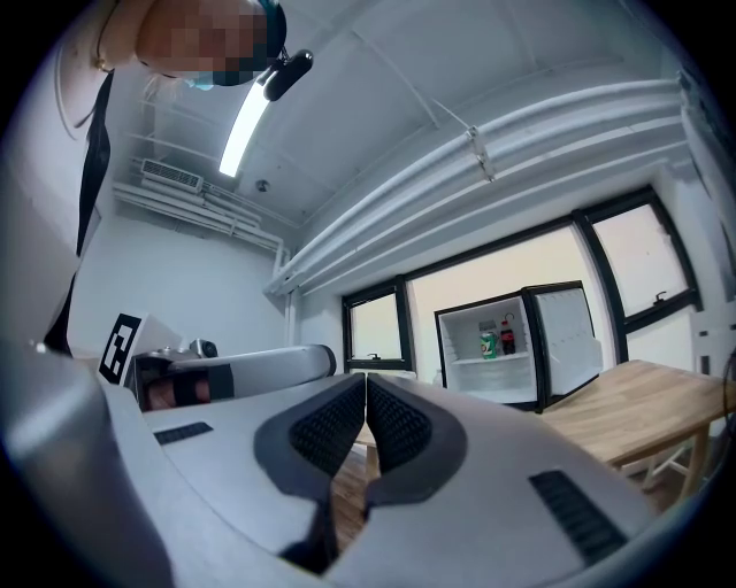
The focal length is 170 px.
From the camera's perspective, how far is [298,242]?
290.8 cm

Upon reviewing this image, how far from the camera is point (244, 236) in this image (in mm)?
2233

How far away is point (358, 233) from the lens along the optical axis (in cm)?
142.5

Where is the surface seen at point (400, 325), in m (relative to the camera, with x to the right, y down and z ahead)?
(0.293, 0.345, 1.597)

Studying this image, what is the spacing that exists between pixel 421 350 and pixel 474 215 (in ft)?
3.968

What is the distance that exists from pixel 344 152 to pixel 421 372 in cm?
257.4

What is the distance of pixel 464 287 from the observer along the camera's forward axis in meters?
1.385

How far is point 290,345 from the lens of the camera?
7.311 ft

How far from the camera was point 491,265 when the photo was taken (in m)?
1.252

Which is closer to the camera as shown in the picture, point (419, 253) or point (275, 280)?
point (419, 253)

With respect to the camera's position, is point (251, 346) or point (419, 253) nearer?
point (419, 253)

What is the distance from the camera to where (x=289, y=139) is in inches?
61.55

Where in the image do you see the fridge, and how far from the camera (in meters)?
(488,356), 0.640 meters

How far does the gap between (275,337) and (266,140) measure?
2.650m

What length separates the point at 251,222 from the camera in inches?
88.43

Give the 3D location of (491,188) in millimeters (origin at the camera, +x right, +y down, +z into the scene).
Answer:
(867, -713, 984)

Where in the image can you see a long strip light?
(242, 125)

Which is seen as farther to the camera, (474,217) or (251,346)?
(251,346)

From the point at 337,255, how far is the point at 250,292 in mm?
1607
